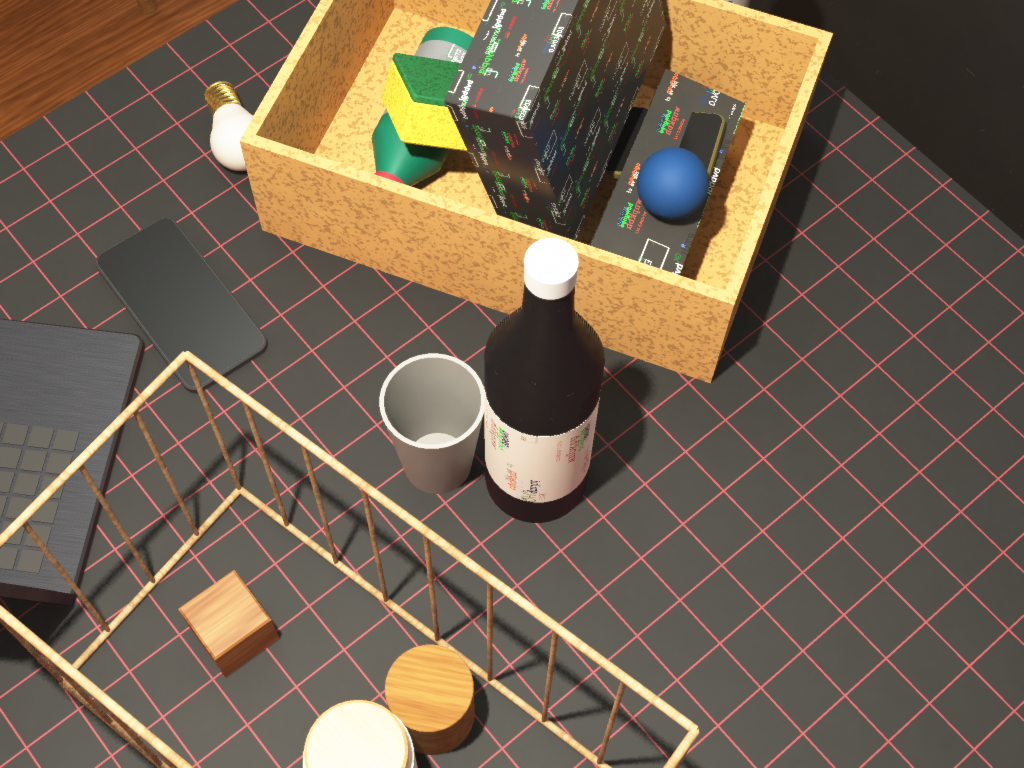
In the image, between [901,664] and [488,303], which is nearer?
[901,664]

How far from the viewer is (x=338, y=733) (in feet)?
2.888

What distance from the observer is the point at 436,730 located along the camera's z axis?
0.918m

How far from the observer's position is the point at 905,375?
1114mm

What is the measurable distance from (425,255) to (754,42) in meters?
0.312

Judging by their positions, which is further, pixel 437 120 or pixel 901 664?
pixel 437 120

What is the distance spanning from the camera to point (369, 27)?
4.013ft

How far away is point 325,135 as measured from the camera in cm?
120.6

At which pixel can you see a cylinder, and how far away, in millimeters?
(432, 697), 928 millimeters

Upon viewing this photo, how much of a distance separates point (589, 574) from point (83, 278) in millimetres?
465

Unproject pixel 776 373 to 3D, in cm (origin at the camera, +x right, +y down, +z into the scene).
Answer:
(20.4, -0.8, 111.3)

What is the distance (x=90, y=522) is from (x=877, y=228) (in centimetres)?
65.7

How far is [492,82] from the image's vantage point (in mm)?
935

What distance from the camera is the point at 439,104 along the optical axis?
1.080m

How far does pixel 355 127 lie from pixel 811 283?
0.399m

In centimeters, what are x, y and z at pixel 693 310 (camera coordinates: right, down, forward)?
(12.9, -5.2, 102.7)

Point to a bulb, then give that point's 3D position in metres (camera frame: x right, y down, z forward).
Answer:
(227, 124), at (-0.228, -0.208, 1.155)

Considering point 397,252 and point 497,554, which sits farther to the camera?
point 397,252

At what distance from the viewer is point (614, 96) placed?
1.063 metres
